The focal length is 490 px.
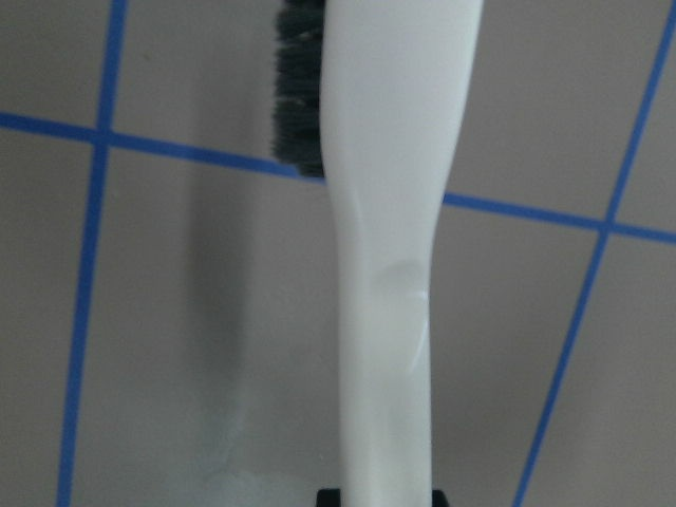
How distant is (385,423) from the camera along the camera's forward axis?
0.346ft

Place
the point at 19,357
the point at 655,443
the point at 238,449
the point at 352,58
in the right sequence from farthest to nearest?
the point at 655,443 > the point at 238,449 > the point at 19,357 > the point at 352,58

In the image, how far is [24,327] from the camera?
34.1cm

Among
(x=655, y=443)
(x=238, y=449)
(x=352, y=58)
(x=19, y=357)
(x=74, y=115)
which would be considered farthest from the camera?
(x=655, y=443)

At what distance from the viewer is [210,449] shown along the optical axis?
391mm

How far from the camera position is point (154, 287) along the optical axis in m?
0.35

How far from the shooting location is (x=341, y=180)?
0.10 meters

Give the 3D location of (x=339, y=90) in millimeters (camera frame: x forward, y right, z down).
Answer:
(97, 0, -32)

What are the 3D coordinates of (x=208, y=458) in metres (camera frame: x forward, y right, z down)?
(0.393, -0.105, 0.166)

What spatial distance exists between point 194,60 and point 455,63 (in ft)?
0.88

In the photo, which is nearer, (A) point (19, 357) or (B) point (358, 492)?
(B) point (358, 492)

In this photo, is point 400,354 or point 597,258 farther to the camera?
point 597,258

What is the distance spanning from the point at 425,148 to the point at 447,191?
0.29 m

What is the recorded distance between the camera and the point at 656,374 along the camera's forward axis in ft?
1.52

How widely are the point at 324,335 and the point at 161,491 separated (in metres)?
0.18

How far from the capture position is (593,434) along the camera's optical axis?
46.5cm

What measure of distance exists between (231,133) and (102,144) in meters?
0.08

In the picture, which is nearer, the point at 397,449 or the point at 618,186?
the point at 397,449

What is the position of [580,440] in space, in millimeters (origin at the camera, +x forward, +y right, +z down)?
(464, 229, 180)

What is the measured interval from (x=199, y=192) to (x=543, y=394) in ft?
1.13

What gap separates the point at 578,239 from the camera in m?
0.41

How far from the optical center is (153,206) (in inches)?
13.34

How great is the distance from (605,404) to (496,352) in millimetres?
133
